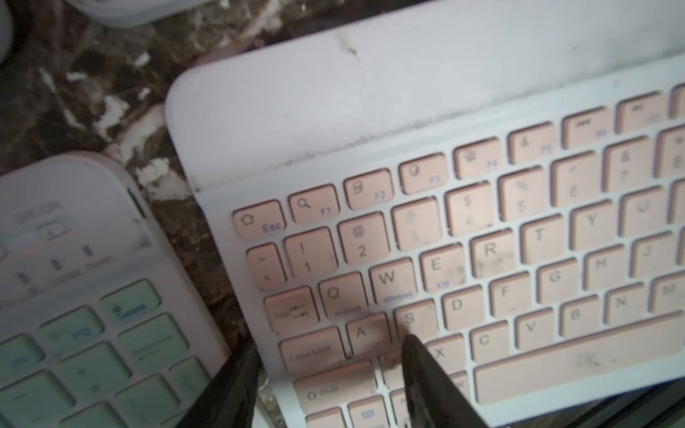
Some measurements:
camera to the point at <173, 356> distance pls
~8.5 centimeters
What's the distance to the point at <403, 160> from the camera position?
~7.9 centimeters
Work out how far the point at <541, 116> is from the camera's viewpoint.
~8.1 centimeters
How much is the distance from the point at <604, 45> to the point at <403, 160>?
~6.5 centimeters
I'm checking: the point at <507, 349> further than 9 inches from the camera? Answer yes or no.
no
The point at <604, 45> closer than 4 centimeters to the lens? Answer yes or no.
no
